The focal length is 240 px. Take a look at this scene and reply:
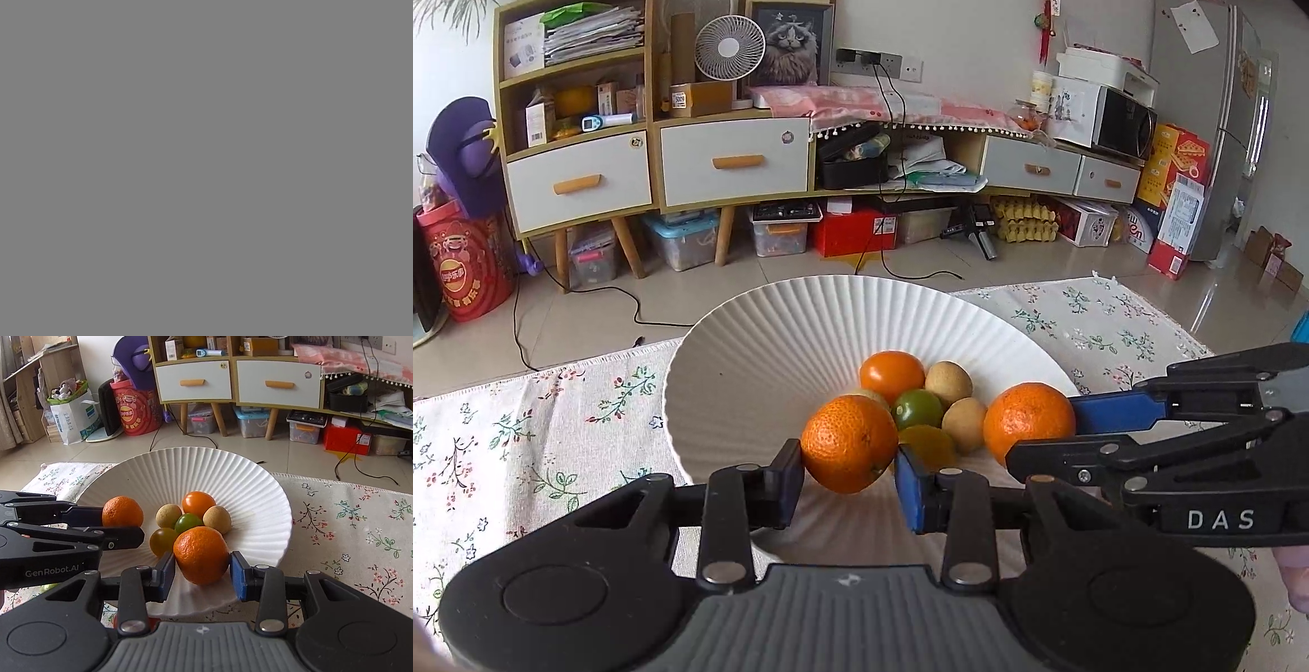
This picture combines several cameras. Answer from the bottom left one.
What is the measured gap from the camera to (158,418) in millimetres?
1292

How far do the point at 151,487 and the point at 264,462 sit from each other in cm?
74.7

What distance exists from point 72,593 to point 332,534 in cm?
22.9

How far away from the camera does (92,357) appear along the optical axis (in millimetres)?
1256

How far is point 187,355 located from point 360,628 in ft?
3.758

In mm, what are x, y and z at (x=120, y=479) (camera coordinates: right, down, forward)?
(-98, -28, 256)

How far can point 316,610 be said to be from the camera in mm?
62

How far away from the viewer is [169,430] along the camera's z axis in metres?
1.258

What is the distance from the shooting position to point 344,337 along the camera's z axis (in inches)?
30.74

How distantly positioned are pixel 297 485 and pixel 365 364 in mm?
857

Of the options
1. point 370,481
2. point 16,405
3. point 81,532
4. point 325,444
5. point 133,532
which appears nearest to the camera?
point 81,532

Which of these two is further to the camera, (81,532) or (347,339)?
(347,339)

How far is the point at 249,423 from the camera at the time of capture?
1.056m

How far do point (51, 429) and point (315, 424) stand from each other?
68.02 inches

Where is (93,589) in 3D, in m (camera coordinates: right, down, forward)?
(-0.040, 0.031, 0.072)

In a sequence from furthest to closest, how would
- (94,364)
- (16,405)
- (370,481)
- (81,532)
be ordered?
(16,405), (94,364), (370,481), (81,532)

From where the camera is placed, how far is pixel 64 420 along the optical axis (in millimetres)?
1271

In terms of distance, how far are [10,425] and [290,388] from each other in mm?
2219

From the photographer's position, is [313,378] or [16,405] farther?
[16,405]

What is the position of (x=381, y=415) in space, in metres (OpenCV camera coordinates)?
(0.743, -0.372, 0.740)

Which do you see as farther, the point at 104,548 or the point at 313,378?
the point at 313,378

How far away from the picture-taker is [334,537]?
0.693 ft

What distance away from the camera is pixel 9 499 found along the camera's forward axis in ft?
0.462
